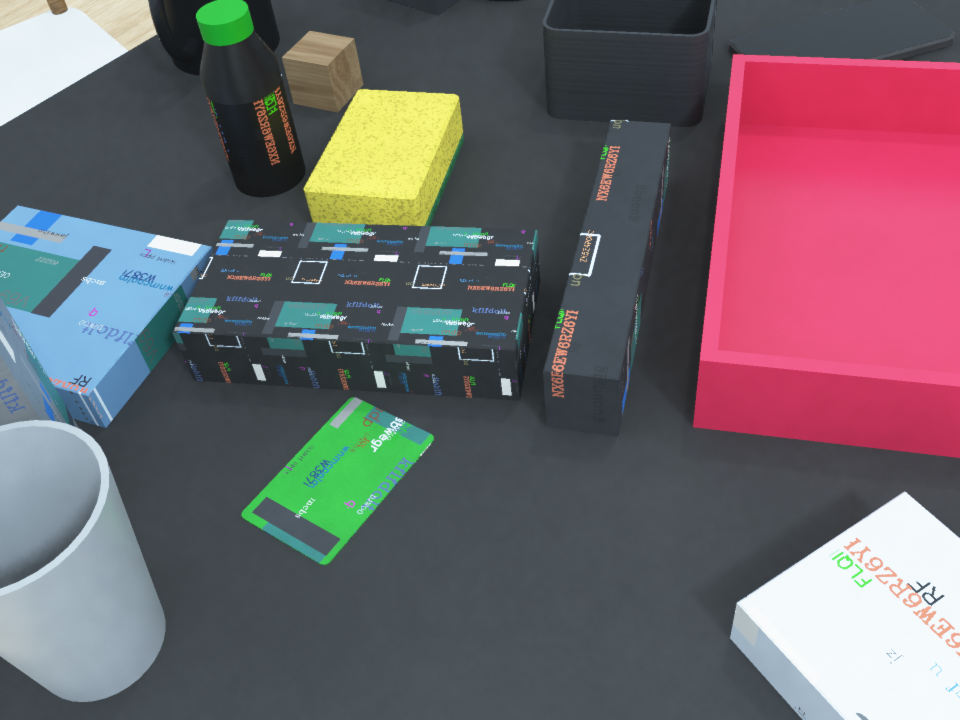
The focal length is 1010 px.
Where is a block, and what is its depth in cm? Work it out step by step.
Pixel: (323, 71)
Endpoints: (315, 32), (330, 110)
Apparent size = √((330 - 315)² + (110 - 32)²) = 79 px
Real size ≈ 5.6 cm
Distance = focal length × real size / apparent size = 1010 × 5.6 / 79 = 71.6 cm
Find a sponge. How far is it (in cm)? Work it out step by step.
Pixel: (387, 159)
Endpoints: (322, 155), (454, 162)
Apparent size = √((454 - 322)² + (162 - 155)²) = 132 px
Real size ≈ 8.3 cm
Distance = focal length × real size / apparent size = 1010 × 8.3 / 132 = 63.5 cm
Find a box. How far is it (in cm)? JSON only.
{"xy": [365, 308], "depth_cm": 51.3}
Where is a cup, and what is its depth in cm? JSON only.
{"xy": [88, 589], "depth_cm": 36.8}
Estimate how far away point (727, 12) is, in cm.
75.2
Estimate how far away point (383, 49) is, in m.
0.760
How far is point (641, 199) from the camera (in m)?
0.546
